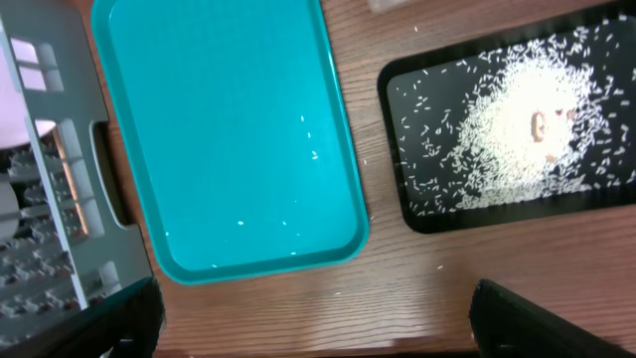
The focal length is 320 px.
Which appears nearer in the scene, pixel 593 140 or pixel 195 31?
pixel 593 140

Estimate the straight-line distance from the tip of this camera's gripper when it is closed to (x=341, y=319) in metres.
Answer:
0.364

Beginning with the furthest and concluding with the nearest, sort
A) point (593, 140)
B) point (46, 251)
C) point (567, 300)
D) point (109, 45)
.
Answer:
point (46, 251), point (109, 45), point (567, 300), point (593, 140)

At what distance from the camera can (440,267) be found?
0.387 meters

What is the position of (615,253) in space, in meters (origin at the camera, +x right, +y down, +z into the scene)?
(0.325, 0.082, 0.346)

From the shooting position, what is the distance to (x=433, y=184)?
14.71 inches

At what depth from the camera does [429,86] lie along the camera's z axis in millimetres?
361

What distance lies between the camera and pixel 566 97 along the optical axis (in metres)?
0.334

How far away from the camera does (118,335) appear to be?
0.075 metres

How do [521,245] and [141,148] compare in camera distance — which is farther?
[141,148]

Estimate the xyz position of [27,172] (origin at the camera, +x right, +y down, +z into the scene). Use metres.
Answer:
(-0.407, -0.007, 0.452)

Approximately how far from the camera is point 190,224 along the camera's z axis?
1.481 feet

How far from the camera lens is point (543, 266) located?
363 millimetres

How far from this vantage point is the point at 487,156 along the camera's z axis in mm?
358

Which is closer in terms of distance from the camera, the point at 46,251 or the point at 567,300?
the point at 567,300

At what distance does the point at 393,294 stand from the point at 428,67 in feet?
0.905

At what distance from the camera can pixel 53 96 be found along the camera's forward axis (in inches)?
15.36

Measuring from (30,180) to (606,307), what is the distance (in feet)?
2.467

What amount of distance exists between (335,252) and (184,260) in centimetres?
22.2

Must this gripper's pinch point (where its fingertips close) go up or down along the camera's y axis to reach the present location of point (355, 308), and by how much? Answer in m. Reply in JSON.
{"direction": "down", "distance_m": 0.135}

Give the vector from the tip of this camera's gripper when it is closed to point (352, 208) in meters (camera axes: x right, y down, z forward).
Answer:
(0.046, 0.003, 0.303)

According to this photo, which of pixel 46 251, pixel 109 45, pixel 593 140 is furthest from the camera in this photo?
pixel 46 251

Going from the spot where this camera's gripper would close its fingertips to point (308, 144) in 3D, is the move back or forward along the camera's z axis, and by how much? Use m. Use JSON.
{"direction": "forward", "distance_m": 0.304}

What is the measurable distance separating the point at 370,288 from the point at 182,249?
0.268 meters

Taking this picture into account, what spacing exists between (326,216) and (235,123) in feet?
0.548

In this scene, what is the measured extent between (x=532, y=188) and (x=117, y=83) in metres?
0.536

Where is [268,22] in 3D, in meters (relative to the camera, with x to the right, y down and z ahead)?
(-0.056, -0.188, 0.389)
